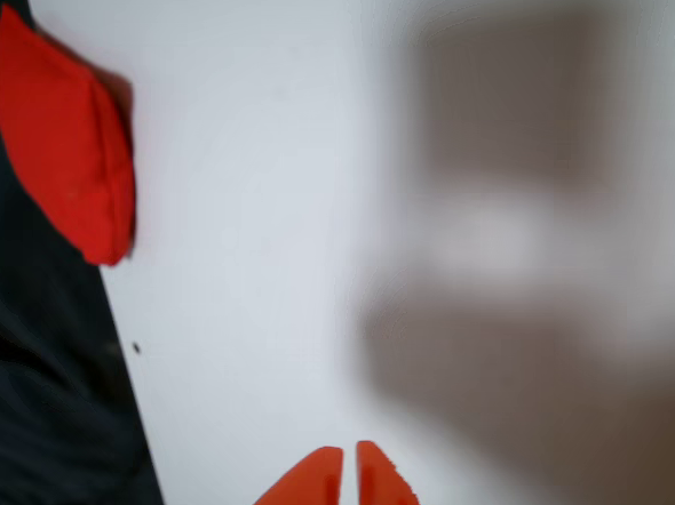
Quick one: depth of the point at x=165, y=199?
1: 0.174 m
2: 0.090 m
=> 1
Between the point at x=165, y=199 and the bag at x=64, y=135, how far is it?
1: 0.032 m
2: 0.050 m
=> 2
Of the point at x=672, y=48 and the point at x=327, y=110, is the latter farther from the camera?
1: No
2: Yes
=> 2
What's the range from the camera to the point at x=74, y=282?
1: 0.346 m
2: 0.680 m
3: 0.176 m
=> 1
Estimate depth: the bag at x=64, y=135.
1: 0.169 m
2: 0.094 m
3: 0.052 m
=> 1
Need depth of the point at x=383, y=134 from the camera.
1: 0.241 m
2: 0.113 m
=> 2
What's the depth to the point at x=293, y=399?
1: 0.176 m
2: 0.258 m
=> 1
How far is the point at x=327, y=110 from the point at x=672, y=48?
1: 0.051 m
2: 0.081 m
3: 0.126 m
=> 2
